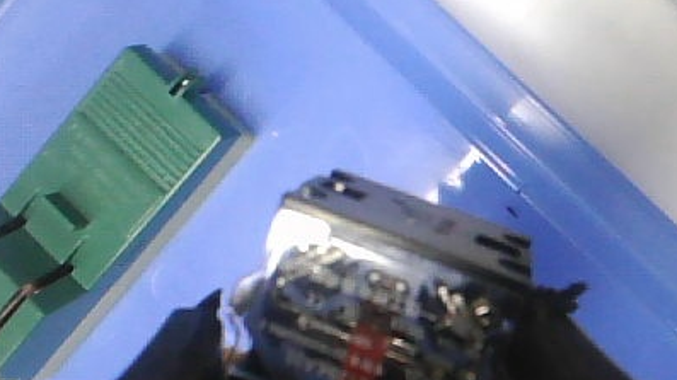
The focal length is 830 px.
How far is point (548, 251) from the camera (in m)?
0.262
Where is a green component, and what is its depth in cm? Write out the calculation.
Pixel: (21, 271)
Endpoints: (30, 164), (131, 261)
Apparent span = √((131 - 30)² + (261 - 164)²) = 140 px
True span ≈ 4.4 cm
Depth = focal length × true span / apparent span = 830 × 4.4 / 140 = 26.1 cm
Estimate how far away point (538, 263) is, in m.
0.262
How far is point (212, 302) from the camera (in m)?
0.128
